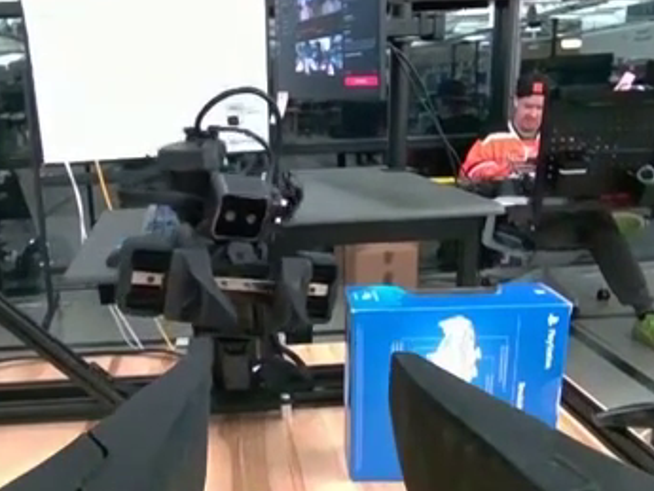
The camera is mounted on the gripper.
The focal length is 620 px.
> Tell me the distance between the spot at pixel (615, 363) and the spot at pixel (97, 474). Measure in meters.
2.94
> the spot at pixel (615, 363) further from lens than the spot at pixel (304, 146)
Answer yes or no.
no
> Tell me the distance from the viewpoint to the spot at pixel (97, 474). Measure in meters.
0.06
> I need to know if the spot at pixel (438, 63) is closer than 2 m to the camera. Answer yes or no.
no
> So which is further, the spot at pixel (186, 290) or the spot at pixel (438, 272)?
spot at pixel (438, 272)
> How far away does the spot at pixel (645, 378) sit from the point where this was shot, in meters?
2.57
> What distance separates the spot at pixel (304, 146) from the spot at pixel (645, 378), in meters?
1.95
